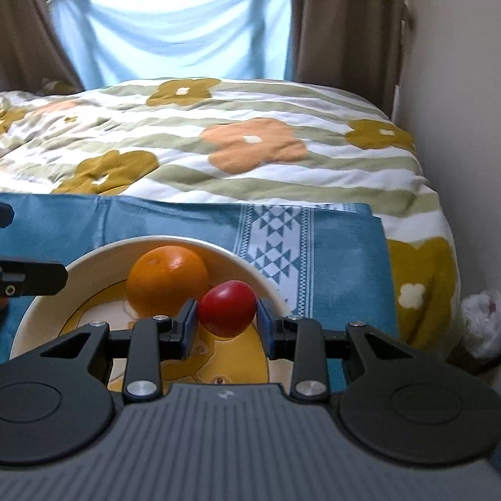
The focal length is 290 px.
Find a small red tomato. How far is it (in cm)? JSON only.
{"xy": [226, 310], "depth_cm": 13.5}
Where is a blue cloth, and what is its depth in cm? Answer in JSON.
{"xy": [325, 259], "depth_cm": 23.8}
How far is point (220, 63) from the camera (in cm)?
129.1
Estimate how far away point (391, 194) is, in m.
0.55
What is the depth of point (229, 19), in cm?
111.2
